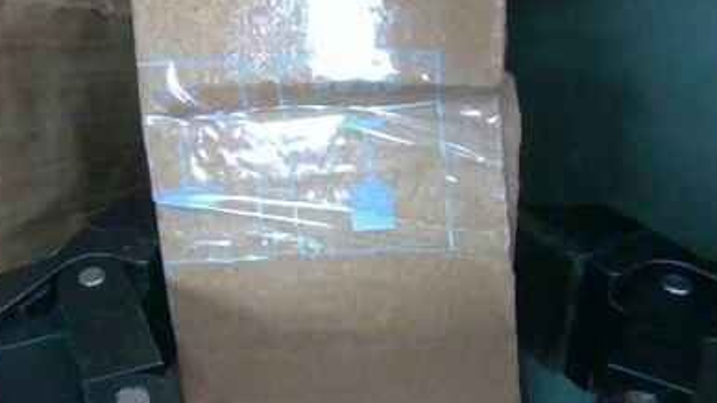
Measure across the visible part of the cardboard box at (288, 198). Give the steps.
Actual size ≈ 5.5 cm
Endpoints: (156, 206), (518, 185)
Size in the image = sqrt((518 - 156)^2 + (206 - 185)^2) = 363 px
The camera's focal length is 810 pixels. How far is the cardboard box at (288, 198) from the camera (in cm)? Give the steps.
Distance = focal length * actual size / size in the image = 810 * 5.5 / 363 = 12.3 cm
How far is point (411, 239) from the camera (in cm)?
12.0
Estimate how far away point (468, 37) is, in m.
0.114
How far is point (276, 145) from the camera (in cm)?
12.0
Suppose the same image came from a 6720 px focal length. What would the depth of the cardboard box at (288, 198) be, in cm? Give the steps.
Distance = focal length * actual size / size in the image = 6720 * 5.5 / 363 = 101.8 cm
